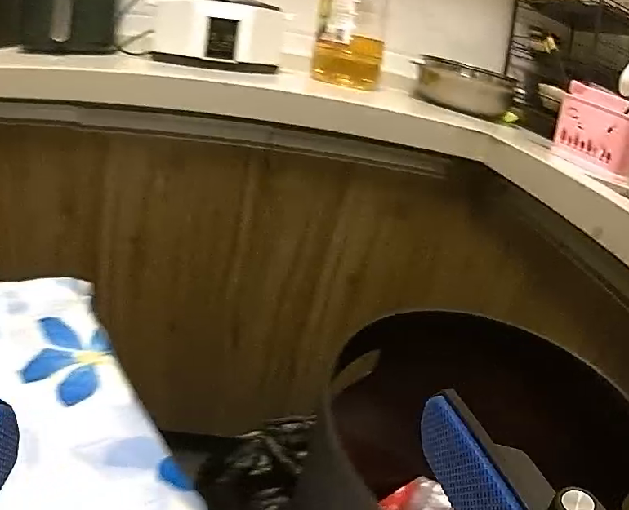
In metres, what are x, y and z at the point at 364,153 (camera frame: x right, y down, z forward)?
(0.080, -0.154, 0.754)

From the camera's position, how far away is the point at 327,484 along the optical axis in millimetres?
205

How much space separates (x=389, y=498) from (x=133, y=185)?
0.566 metres

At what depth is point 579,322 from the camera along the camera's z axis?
52.6cm

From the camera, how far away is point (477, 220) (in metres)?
0.795

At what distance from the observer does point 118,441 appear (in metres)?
0.269

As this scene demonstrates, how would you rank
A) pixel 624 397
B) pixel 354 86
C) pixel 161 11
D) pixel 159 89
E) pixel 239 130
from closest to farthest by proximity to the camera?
pixel 624 397
pixel 159 89
pixel 239 130
pixel 161 11
pixel 354 86

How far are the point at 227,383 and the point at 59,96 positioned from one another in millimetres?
587

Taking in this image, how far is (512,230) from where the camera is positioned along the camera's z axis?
0.695 metres

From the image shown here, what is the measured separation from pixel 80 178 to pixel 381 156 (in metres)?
0.466

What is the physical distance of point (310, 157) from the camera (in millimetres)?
742

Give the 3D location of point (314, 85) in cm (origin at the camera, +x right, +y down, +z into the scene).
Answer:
(0.8, -29.9, 84.7)

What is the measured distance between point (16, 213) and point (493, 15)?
4.160ft

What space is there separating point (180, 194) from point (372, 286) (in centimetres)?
35.8

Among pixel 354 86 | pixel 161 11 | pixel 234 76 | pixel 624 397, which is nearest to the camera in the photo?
pixel 624 397

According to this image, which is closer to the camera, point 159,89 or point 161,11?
point 159,89

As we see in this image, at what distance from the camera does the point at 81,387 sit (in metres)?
0.301

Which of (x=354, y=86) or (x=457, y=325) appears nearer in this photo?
(x=457, y=325)

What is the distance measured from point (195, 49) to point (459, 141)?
495 millimetres

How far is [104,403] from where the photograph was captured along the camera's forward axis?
295 millimetres

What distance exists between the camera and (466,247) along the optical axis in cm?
81.6

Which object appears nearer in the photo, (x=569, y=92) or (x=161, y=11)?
(x=569, y=92)

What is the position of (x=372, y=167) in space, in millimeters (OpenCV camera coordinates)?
(92, -135, 765)
